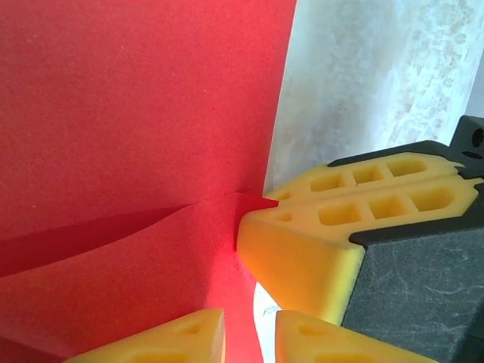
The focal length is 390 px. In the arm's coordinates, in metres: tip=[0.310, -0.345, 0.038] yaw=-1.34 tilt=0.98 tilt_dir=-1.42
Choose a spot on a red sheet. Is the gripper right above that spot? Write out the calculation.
Red sheet: pixel (111, 77)
Spot straight below the gripper: (199, 299)
Gap right in the image ≈ -0.010 m
Gap up in the image ≈ 0.060 m
Image right, in the arm's axes = (cos(yaw), sin(yaw)) = (cos(-1.34), sin(-1.34)) = (0.229, -0.973)
Image up, in the arm's axes = (-sin(yaw), cos(yaw)) = (0.973, 0.229)
Move = gap right · image right + gap up · image up = -0.010 · (0.229, -0.973) + 0.060 · (0.973, 0.229) = (0.056, 0.023) m
Goal = tip + move = (0.310, -0.345) + (0.056, 0.023) = (0.366, -0.322) m
Length of the move = √(0.056² + 0.023²) = 0.061 m
Lined up (within 0.02 m)? 0.061 ≥ 0.02, so no
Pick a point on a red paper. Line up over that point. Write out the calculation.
Red paper: pixel (61, 309)
Spot straight below the gripper: (199, 299)
Gap right in the image ≈ -0.031 m
Gap up in the image ≈ 0.022 m, after correcting for the viewing angle (in raw pixels, the point is below the landing spot)
Image right, in the arm's axes = (cos(yaw), sin(yaw)) = (cos(-1.34), sin(-1.34)) = (0.229, -0.973)
Image up, in the arm's axes = (-sin(yaw), cos(yaw)) = (0.973, 0.229)
Move = gap right · image right + gap up · image up = -0.031 · (0.229, -0.973) + 0.022 · (0.973, 0.229) = (0.014, 0.035) m
Goal = tip + move = (0.310, -0.345) + (0.014, 0.035) = (0.324, -0.310) m
Length of the move = √(0.014² + 0.035²) = 0.038 m
Lined up already (within 0.02 m)? 0.038 ≥ 0.02, so no
